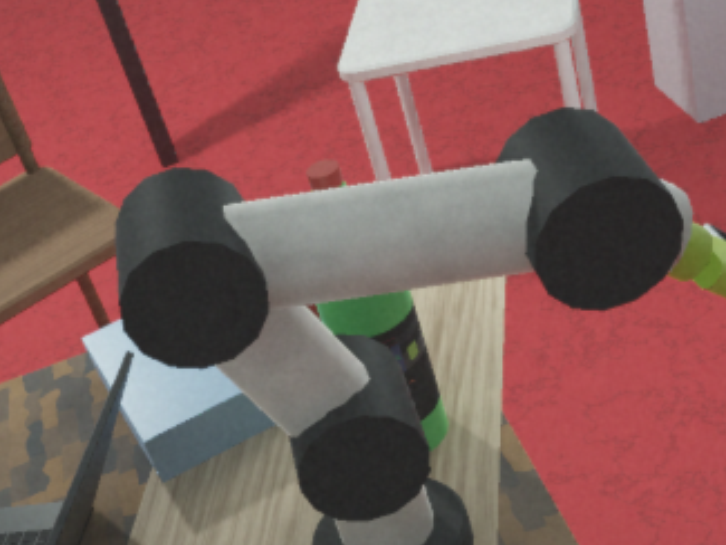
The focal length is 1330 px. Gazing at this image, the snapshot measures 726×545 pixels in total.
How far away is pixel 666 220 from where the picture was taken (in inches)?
37.70

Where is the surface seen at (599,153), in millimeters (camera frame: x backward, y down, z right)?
(-964, -84, 167)

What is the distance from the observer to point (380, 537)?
1.130 m

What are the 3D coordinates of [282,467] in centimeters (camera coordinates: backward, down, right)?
(-134.3, 19.9, -8.2)

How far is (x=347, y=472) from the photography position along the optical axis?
1064 mm

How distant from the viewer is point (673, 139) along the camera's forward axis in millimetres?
2890

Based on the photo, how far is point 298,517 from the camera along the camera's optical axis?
1.276m

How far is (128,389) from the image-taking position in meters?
1.426

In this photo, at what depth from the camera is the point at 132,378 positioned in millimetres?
1441

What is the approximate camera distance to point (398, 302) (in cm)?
122.1

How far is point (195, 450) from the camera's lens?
1372 millimetres
